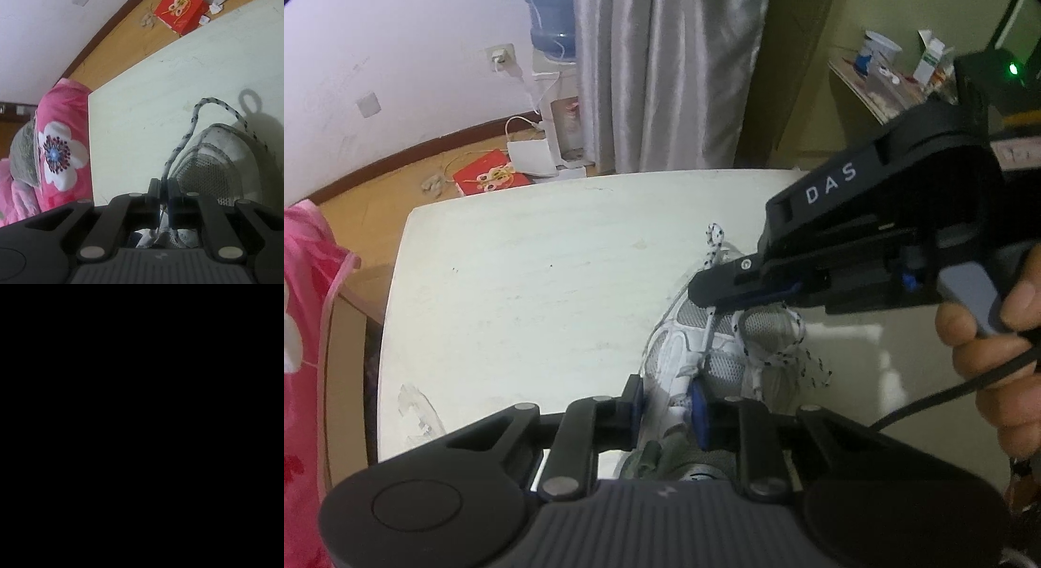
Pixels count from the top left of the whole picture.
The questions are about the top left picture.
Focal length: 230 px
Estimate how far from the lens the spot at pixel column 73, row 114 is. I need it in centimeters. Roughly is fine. 82 centimeters, roughly.
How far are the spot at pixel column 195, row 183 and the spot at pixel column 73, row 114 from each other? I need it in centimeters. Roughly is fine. Roughly 74 centimeters.
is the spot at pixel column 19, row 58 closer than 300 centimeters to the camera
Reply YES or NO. YES
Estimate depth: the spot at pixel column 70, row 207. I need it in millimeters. The depth is 83 millimeters.
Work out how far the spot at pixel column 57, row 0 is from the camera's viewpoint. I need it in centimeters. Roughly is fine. 112 centimeters or so.
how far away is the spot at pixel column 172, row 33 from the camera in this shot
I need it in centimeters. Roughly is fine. Somewhere near 103 centimeters.
